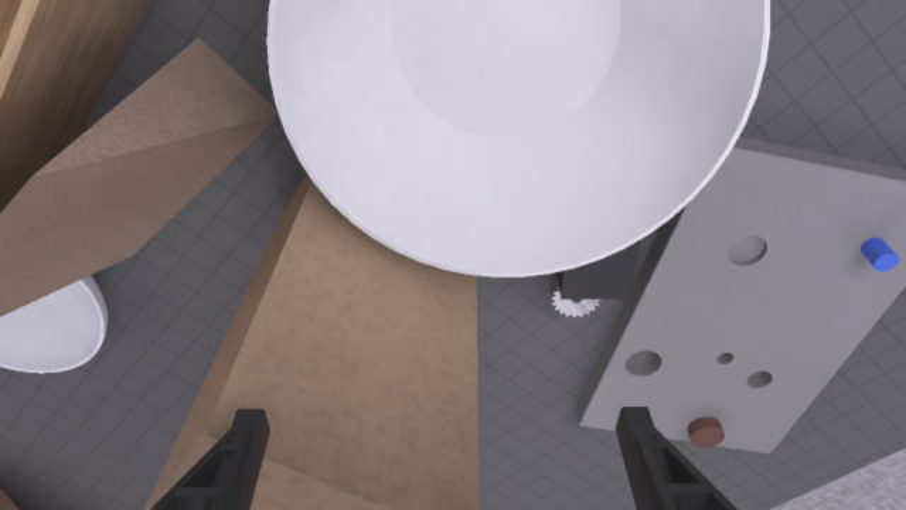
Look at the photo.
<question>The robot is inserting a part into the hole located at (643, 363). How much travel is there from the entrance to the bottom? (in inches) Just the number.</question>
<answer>0.4</answer>
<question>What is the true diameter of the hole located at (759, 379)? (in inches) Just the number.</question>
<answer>0.5</answer>
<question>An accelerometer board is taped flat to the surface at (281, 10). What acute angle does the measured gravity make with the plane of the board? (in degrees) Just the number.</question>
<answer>12</answer>
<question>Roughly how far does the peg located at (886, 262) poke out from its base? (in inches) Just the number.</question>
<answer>0.5</answer>
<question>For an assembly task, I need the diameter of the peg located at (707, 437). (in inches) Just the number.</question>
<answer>0.8</answer>
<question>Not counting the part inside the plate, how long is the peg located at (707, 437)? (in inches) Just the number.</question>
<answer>0.3</answer>
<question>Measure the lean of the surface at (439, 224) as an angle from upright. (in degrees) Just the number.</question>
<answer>25</answer>
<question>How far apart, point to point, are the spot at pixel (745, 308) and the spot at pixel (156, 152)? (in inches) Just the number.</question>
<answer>10.8</answer>
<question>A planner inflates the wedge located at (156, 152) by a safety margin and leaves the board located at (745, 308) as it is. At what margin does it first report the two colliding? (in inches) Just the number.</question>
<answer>7.2</answer>
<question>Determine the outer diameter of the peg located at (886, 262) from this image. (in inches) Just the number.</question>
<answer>0.4</answer>
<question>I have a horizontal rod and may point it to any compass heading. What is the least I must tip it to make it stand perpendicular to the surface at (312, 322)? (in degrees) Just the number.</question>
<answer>0</answer>
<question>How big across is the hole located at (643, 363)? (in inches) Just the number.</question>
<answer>0.8</answer>
